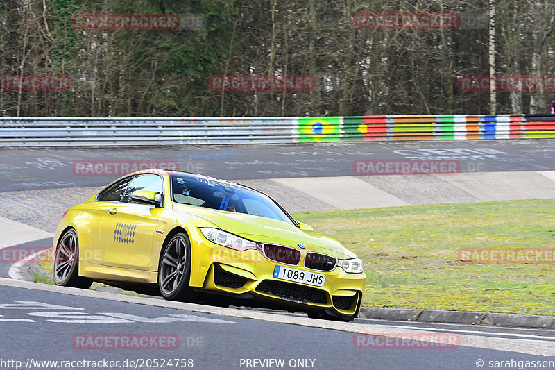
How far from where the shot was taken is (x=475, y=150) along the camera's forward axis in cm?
6281

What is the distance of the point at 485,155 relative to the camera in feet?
197

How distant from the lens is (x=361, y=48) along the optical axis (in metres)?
79.6

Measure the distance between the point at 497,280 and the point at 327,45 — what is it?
58019 mm

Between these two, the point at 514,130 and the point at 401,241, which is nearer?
the point at 401,241

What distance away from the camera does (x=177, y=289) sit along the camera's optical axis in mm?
15773

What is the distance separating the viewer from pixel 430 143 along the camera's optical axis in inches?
2623

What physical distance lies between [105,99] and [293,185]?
26046 mm

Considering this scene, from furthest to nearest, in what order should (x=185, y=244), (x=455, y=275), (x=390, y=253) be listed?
(x=390, y=253)
(x=455, y=275)
(x=185, y=244)

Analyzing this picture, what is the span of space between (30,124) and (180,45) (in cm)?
2613

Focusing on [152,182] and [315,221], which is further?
[315,221]

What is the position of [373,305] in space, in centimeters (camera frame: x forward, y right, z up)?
(1930, 115, -144)

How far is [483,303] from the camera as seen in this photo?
18.9 meters

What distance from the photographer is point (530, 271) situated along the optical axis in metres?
23.4

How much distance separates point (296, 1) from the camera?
7944 centimetres

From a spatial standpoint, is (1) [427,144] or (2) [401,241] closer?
(2) [401,241]

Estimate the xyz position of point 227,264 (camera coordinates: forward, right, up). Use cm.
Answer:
(1530, -48, -75)

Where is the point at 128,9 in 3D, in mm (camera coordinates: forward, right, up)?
(78562, -7249, 8550)

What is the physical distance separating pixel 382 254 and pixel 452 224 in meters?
7.62

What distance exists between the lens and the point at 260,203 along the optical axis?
1886 centimetres

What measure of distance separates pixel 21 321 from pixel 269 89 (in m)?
66.6

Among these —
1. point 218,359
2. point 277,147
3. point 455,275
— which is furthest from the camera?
point 277,147

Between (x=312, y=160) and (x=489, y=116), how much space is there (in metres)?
19.2
